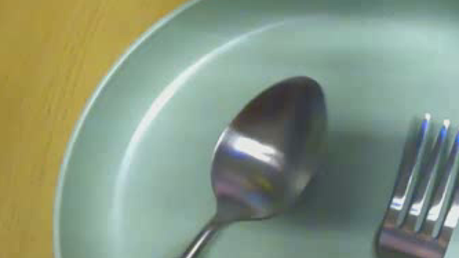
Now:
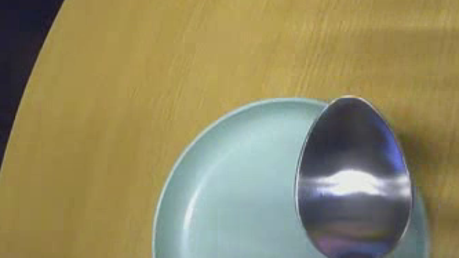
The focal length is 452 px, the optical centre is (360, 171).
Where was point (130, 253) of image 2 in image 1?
[18, 252]
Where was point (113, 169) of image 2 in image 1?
out of view
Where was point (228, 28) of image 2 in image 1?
out of view
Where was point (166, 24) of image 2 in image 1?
out of view
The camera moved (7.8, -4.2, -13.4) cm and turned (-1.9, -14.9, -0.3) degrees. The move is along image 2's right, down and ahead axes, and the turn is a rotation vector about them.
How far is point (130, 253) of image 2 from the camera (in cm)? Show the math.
In image 1: (18, 252)
Lens distortion: too large to triangulate
Depth ≈ 34.9 cm
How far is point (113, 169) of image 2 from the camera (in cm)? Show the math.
In image 1: out of view, so can't triangulate
Depth ≈ 37.6 cm
